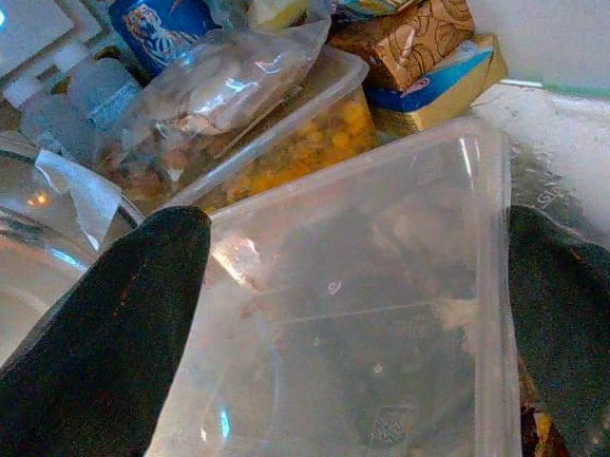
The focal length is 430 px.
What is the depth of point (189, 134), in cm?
21.5
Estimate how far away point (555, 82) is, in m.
0.22
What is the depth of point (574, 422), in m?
0.07
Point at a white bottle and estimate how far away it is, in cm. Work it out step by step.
Pixel: (102, 88)
Opposite edges: (71, 104), (114, 59)
Apparent size = sqrt((114 - 71)^2 + (104 - 59)^2) = 62 px
Real size ≈ 4.4 cm
Distance = focal length * real size / apparent size = 430 * 4.4 / 62 = 30.5 cm
